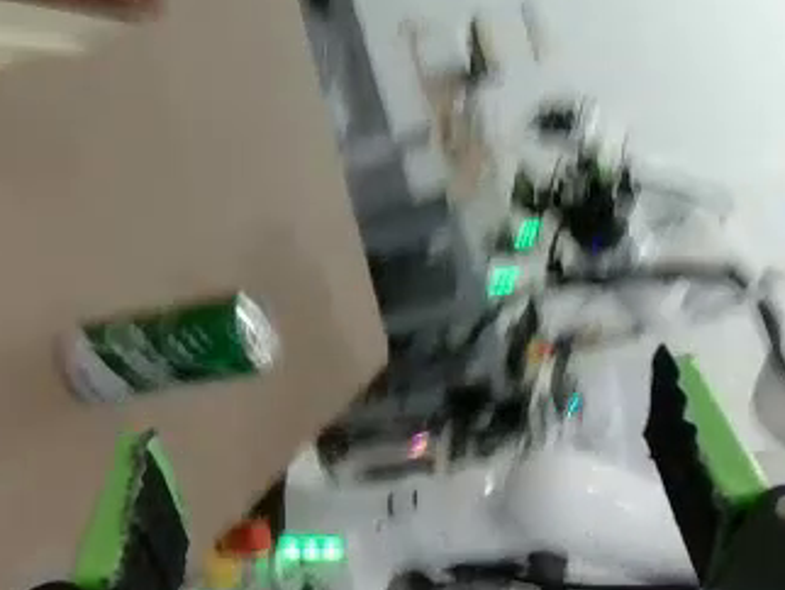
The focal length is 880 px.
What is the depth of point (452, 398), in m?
2.922
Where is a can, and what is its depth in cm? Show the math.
Location: (206, 340)
Endpoints: (162, 311), (175, 383)
Apparent size = √((175 − 162)² + (383 − 311)²) = 73 px
True size ≈ 4.4 cm
Depth = focal length × true size / apparent size = 880 × 4.4 / 73 = 53.0 cm
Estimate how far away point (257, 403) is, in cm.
77.5
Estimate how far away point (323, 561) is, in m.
0.965
